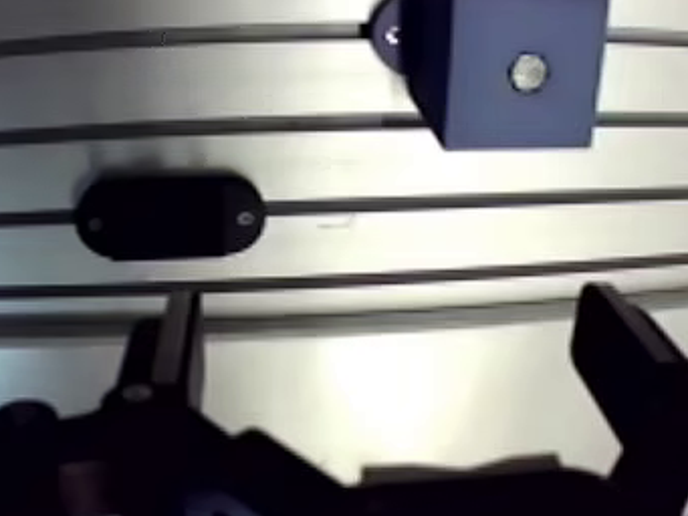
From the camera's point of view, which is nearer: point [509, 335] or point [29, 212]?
Point [29, 212].
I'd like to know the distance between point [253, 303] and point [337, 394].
8.3cm.
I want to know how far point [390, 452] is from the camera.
52.6cm.
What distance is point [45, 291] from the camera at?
44.0cm.
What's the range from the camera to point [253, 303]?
46.1cm.
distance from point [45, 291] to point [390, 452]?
25.5cm.
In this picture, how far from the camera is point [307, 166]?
41.7cm.
